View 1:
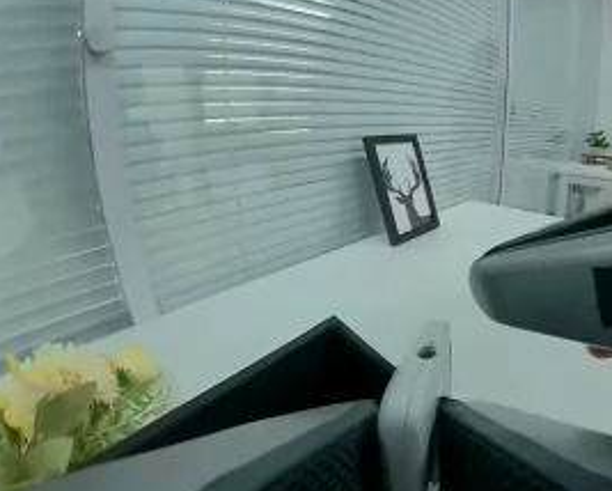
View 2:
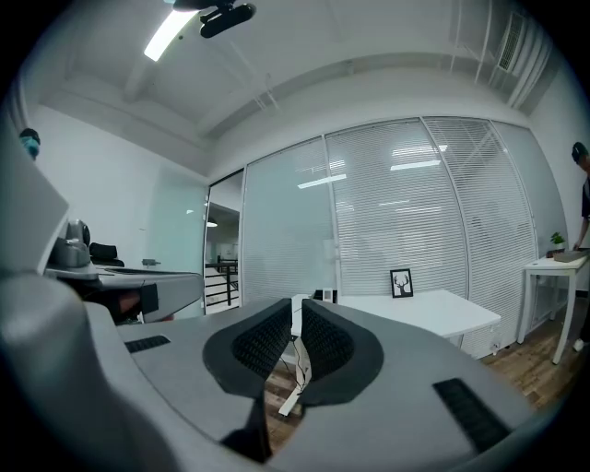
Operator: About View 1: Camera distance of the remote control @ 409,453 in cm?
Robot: It's 8.6 cm away.
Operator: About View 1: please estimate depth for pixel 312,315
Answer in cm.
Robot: Estimated at 44.6 cm.
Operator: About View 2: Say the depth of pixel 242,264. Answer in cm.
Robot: Looks like 158.4 cm.
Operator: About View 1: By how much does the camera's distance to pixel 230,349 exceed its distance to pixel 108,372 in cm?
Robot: By about 12.1 cm.
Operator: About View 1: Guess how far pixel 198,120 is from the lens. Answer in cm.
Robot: Its depth is about 44.9 cm.
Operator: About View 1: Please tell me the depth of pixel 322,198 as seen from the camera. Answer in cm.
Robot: About 60.9 cm.
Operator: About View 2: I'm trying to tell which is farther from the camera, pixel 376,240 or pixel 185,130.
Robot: The farther one is pixel 185,130.
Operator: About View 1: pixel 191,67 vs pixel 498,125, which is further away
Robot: That's pixel 498,125.
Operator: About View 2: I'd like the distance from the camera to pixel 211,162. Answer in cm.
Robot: Around 234.1 cm.
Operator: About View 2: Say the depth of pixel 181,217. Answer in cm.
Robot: Roughly 179.7 cm.
